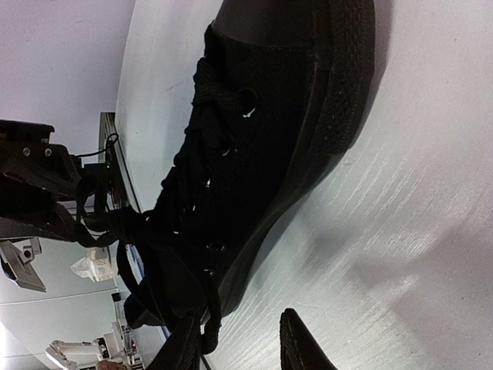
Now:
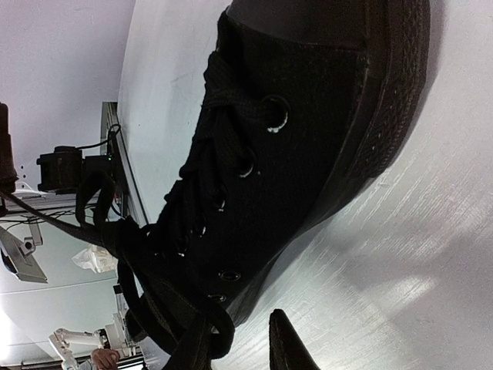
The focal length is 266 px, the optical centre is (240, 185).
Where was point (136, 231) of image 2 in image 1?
[137, 216]
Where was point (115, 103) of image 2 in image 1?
[112, 113]
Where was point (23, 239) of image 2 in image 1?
[22, 248]
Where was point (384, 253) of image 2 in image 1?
[352, 224]
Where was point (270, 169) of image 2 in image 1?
[245, 147]
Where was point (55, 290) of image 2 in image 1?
[53, 302]
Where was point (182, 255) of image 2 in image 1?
[177, 233]
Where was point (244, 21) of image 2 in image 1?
[225, 32]
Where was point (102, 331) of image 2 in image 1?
[101, 340]
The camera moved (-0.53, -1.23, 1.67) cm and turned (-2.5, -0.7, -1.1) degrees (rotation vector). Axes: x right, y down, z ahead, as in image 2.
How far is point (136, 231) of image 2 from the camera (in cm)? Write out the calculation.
In image 1: (137, 216)
Lens distortion: too large to triangulate
Depth: about 11.2 cm
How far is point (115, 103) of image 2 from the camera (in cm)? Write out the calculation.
In image 1: (112, 113)
Lens distortion: too large to triangulate
Depth: about 56.8 cm
